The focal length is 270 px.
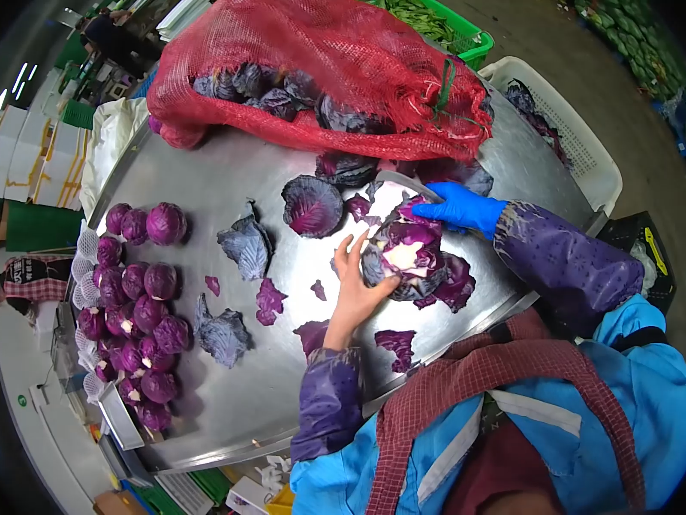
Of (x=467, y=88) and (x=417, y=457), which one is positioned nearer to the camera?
(x=417, y=457)

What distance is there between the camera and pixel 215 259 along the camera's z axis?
568 millimetres

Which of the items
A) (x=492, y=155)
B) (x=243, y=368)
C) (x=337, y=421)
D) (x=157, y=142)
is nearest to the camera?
(x=337, y=421)

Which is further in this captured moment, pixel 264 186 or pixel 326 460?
pixel 264 186

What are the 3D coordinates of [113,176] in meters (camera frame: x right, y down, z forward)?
(-0.897, -0.324, 0.707)

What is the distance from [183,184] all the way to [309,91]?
17.59 inches

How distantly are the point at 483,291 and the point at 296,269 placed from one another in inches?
13.97

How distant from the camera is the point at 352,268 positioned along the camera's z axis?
38.8 centimetres

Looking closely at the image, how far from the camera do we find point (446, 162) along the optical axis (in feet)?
1.426

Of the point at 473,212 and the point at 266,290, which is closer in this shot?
the point at 473,212

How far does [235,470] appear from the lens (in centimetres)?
129.1

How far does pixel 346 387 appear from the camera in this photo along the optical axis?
32.9 cm

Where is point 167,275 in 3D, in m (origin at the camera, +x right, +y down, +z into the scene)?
(-0.436, 0.042, 0.554)

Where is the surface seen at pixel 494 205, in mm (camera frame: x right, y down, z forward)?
(197, -68, 300)

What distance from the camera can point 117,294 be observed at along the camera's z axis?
0.532 meters

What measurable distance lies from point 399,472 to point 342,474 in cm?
6.6

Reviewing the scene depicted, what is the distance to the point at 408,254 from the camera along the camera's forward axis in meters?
0.356

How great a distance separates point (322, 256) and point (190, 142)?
48.1cm

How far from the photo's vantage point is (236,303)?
21.66 inches

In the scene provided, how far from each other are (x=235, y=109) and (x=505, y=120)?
528mm

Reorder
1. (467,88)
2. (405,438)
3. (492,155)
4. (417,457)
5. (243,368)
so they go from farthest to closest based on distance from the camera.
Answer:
(243,368), (492,155), (467,88), (405,438), (417,457)

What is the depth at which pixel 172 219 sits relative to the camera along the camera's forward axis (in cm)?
52.3

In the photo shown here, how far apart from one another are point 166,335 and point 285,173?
0.466 metres
